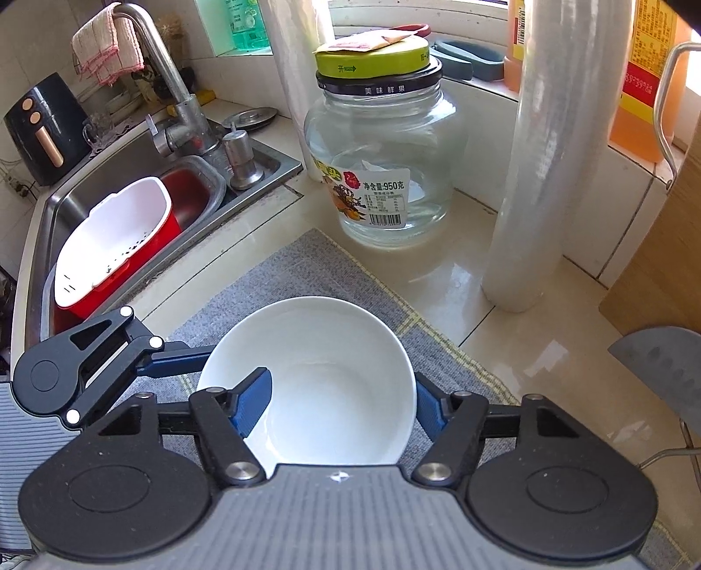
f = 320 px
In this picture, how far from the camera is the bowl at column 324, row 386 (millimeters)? About 158 millimeters from the camera.
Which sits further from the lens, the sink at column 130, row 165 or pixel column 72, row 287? It would be the sink at column 130, row 165.
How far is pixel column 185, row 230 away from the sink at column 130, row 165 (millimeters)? Best guess: 534 millimeters.
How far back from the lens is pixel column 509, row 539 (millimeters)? Approximately 36 millimeters.
